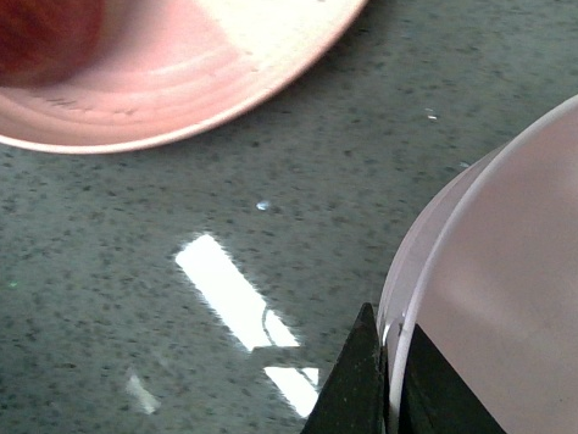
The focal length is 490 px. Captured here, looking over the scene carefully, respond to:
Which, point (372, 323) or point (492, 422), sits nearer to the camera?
point (492, 422)

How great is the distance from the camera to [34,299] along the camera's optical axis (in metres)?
0.197

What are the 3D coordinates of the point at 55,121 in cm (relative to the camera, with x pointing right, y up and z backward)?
(-8.8, 3.6, -19.1)

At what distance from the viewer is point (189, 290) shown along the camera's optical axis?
18.8 cm

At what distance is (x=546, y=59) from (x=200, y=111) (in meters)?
0.132

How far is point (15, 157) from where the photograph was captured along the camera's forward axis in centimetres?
20.7

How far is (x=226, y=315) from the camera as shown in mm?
185

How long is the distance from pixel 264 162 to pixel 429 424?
0.136m

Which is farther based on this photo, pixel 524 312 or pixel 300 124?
pixel 300 124

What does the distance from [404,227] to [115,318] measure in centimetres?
11.5

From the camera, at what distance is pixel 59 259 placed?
0.198 meters

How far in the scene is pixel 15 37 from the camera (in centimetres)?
15.1

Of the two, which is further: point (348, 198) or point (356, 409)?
point (348, 198)

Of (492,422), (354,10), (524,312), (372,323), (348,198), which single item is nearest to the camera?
(492,422)

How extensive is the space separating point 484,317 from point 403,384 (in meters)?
0.067

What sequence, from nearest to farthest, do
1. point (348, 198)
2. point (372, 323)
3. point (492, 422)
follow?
point (492, 422) → point (372, 323) → point (348, 198)

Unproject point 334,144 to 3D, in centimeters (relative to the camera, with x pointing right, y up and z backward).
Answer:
(1.8, 2.8, -18.6)

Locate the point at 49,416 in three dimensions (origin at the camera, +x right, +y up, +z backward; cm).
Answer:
(-9.0, -7.5, -19.1)

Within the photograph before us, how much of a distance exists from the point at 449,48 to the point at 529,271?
95 millimetres

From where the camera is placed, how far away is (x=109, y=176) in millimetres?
199

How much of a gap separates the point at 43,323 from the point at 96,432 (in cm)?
4.6

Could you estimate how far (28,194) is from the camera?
203 millimetres

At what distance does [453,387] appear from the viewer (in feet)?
0.242
